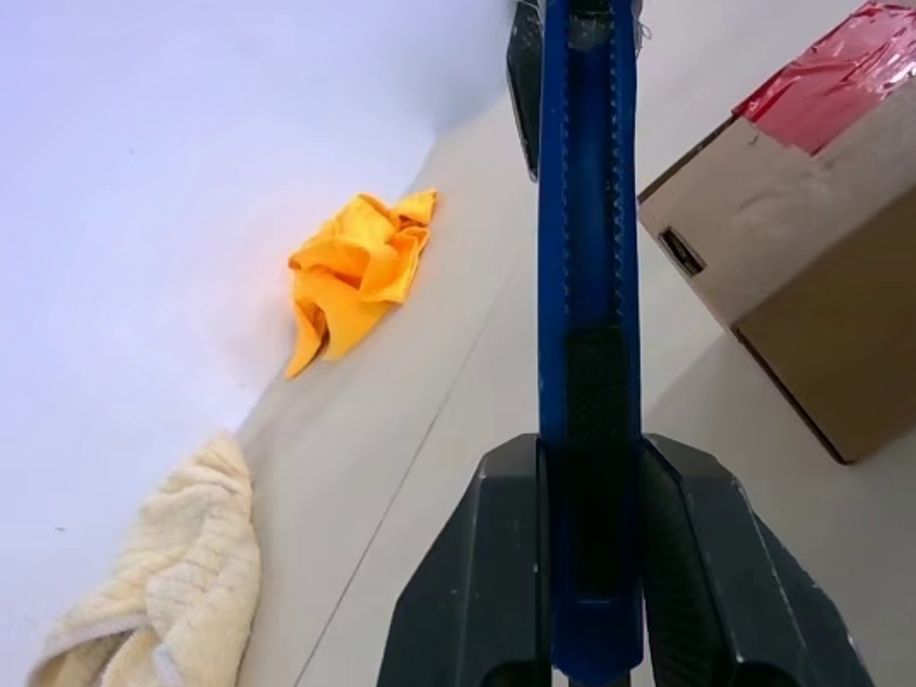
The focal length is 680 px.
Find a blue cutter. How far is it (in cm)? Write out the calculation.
Location: (588, 257)
Opposite edges: (538, 343), (639, 343)
Apparent size = 639 - 538 = 101 px
Actual size ≈ 1.4 cm
Distance from the camera = focal length × actual size / apparent size = 680 × 1.4 / 101 = 9.4 cm
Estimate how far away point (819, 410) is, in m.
0.169
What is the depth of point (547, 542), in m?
0.066
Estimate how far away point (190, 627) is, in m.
0.352
